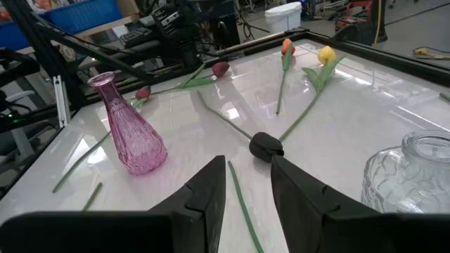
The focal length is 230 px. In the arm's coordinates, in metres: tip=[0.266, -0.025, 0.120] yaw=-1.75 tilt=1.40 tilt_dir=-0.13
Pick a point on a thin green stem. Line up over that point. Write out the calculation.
Thin green stem: pixel (94, 194)
Going straight down, the gripper lands: below the image
Offset right in the image ≈ -0.248 m
Offset up in the image ≈ 0.150 m
Image right, in the arm's axes = (cos(yaw), sin(yaw)) = (cos(-1.75), sin(-1.75)) = (-0.178, -0.984)
Image up, in the arm's axes = (-sin(yaw), cos(yaw)) = (0.984, -0.178)
Move = offset right × image right + offset up × image up = -0.248 × (-0.178, -0.984) + 0.150 × (0.984, -0.178) = (0.192, 0.217) m
Goal = tip + move = (0.266, -0.025) + (0.192, 0.217) = (0.458, 0.192) m
Length of the move = √(0.192² + 0.217²) = 0.290 m
Lined up already (within 0.02 m)? 0.290 ≥ 0.02, so no
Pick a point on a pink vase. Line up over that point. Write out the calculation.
Pink vase: pixel (138, 140)
Going straight down, the gripper lands: below the image
Offset right in the image ≈ -0.163 m
Offset up in the image ≈ 0.183 m
Image right, in the arm's axes = (cos(yaw), sin(yaw)) = (cos(-1.75), sin(-1.75)) = (-0.178, -0.984)
Image up, in the arm's axes = (-sin(yaw), cos(yaw)) = (0.984, -0.178)
Move = offset right × image right + offset up × image up = -0.163 × (-0.178, -0.984) + 0.183 × (0.984, -0.178) = (0.209, 0.128) m
Goal = tip + move = (0.266, -0.025) + (0.209, 0.128) = (0.475, 0.103) m
Length of the move = √(0.209² + 0.128²) = 0.245 m
Lined up already (within 0.02 m)? 0.245 ≥ 0.02, so no
